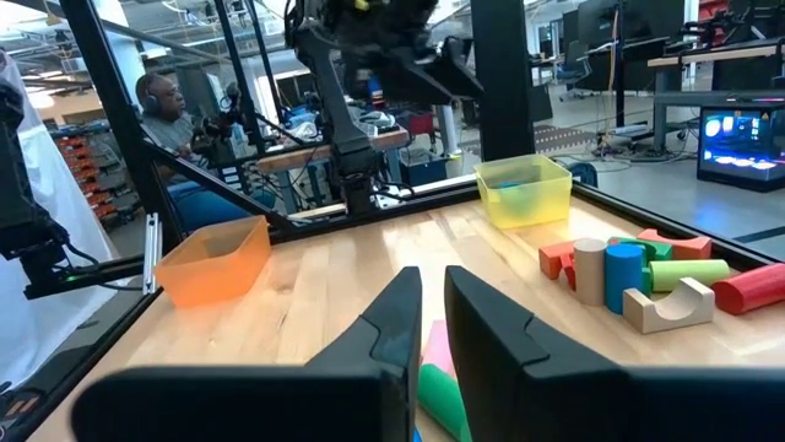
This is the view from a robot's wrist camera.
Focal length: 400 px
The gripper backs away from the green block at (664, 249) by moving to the left.
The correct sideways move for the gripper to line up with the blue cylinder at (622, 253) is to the right.
